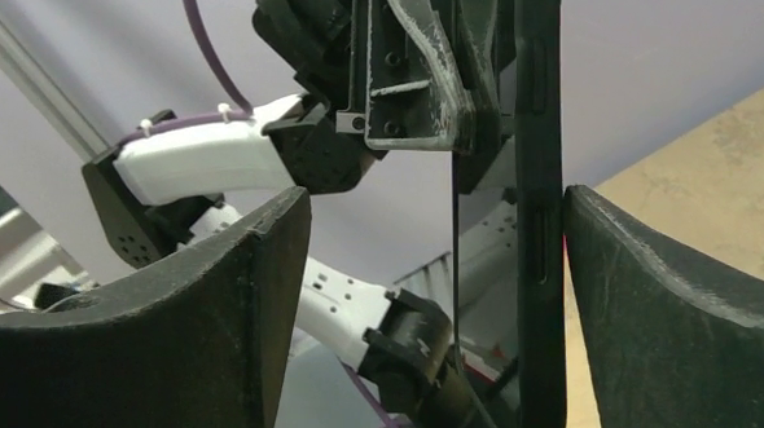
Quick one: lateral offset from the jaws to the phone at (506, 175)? 0.7 inches right
